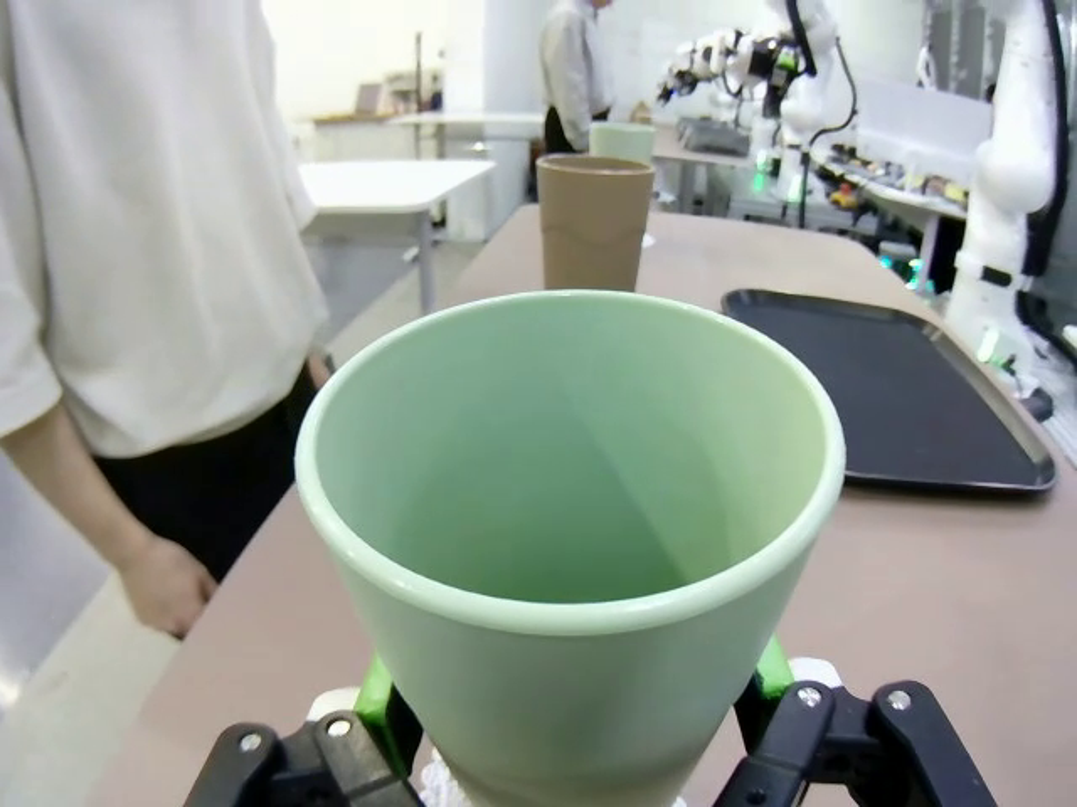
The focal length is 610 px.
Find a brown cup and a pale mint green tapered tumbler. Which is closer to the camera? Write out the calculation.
Brown cup: pixel (593, 197), depth ≈ 40.1 cm
Pale mint green tapered tumbler: pixel (569, 491), depth ≈ 13.6 cm
Comparison: 13.6 < 40.1
Closer: pale mint green tapered tumbler
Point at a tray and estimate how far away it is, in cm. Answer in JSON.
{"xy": [929, 424], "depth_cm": 42.7}
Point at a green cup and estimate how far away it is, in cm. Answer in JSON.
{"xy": [623, 142], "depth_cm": 72.4}
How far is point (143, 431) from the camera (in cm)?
43.9
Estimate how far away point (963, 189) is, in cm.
184.7
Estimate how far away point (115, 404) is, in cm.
42.0
